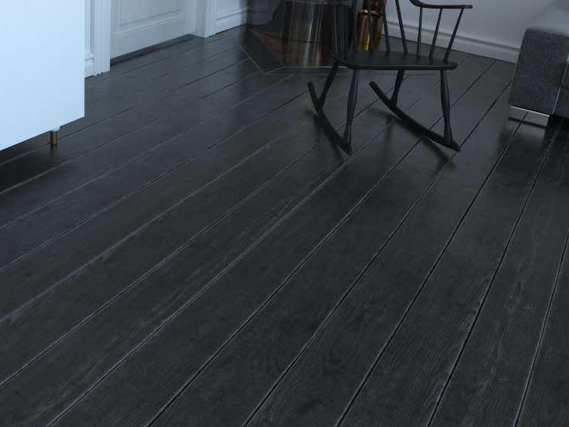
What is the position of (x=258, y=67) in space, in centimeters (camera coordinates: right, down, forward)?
(-15, -84, 388)

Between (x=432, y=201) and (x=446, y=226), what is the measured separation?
18 cm

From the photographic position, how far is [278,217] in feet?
7.98

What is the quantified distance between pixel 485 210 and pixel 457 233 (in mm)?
236

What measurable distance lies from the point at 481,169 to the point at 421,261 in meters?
0.86

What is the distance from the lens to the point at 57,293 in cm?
193

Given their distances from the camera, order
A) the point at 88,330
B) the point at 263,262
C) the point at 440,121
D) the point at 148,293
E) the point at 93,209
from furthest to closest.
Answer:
1. the point at 440,121
2. the point at 93,209
3. the point at 263,262
4. the point at 148,293
5. the point at 88,330

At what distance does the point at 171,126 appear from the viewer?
9.87ft

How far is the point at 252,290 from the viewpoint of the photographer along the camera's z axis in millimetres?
2050

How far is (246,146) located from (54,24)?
945mm

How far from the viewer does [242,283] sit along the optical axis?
2075 mm

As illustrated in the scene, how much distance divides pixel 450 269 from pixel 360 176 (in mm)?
647

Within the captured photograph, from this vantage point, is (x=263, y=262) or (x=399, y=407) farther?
(x=263, y=262)

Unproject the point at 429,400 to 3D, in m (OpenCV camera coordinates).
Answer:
(0.35, 0.44, 1.76)

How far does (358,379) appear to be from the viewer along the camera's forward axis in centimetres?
179

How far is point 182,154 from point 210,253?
2.33 ft

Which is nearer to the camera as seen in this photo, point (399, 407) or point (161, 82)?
point (399, 407)

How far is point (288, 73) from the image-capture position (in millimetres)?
3834

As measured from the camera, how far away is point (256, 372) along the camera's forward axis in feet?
5.80

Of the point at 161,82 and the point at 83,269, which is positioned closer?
the point at 83,269

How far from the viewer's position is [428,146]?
3132 mm

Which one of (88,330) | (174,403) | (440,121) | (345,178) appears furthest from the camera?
(440,121)

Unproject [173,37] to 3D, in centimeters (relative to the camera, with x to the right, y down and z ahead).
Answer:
(-69, -108, 412)
